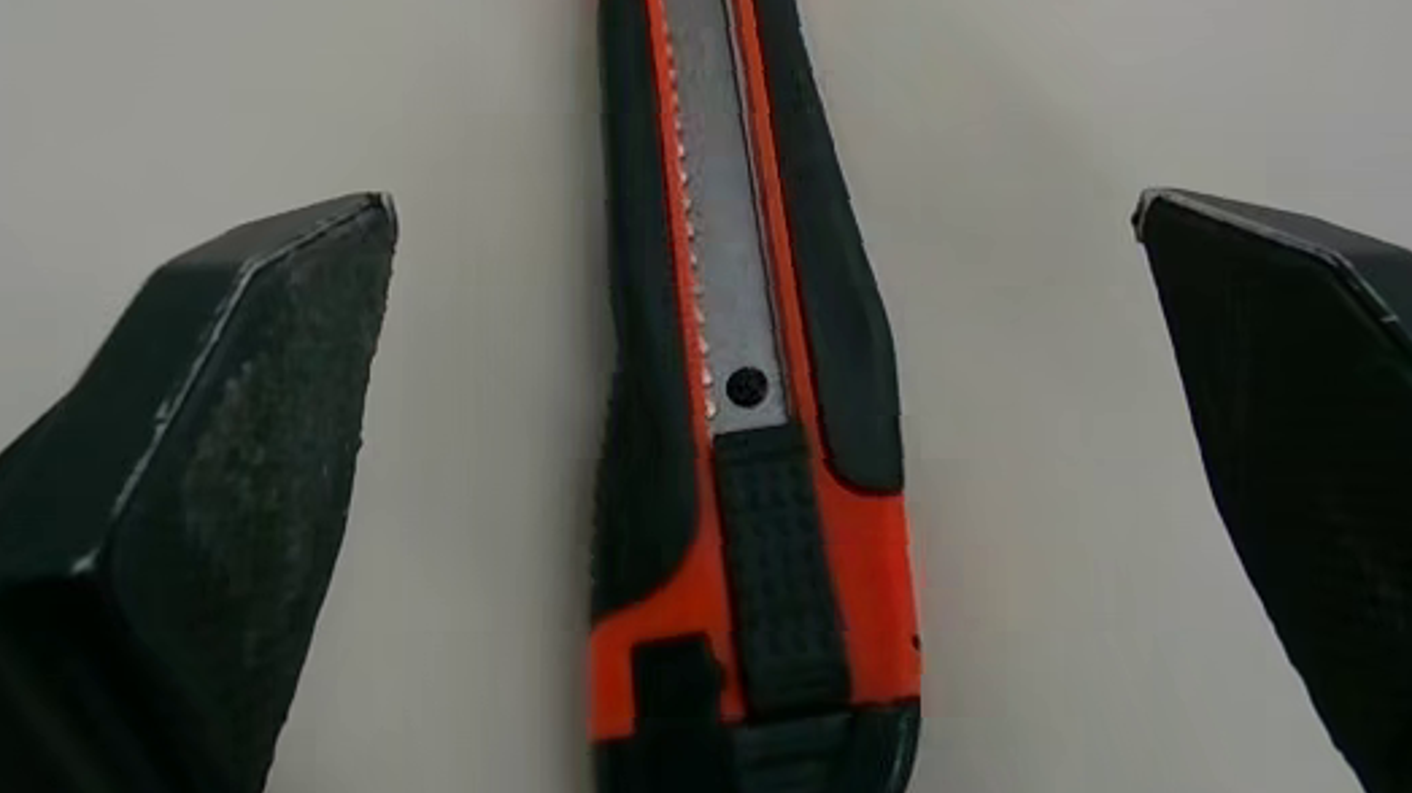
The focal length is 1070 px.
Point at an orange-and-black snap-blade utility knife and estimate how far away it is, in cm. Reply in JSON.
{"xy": [757, 648], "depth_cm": 11.7}
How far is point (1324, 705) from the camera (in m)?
0.072
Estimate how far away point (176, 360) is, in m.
0.064
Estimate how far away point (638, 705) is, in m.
0.117
